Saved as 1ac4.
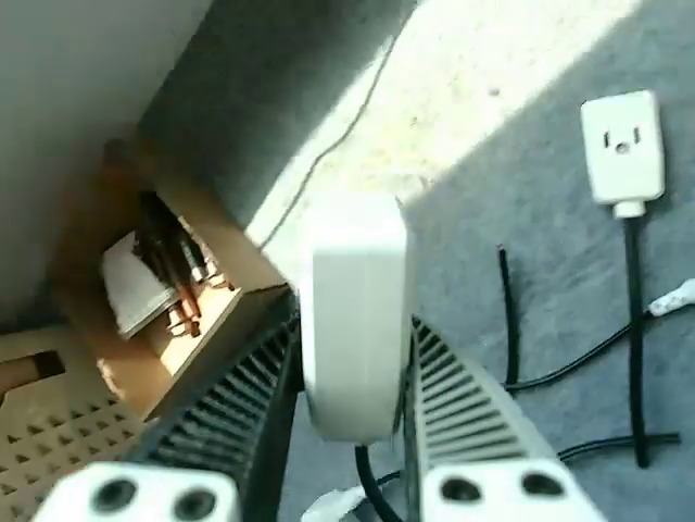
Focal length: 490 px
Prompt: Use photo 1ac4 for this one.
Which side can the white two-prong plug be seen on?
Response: right

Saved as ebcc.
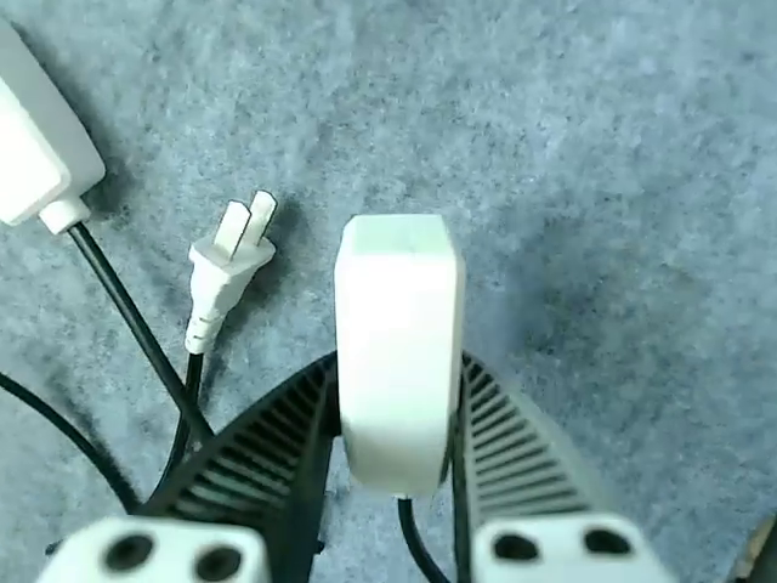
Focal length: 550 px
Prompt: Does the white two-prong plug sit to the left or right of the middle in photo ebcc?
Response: left

